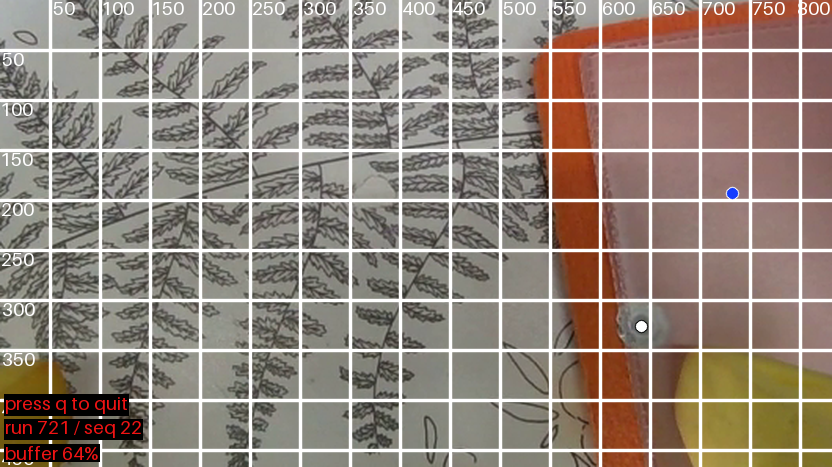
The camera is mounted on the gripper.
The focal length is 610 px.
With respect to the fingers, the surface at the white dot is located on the right.
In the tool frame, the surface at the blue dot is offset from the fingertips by 6cm right, 2cm up and 2cm forward.
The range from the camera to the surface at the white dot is 10cm.
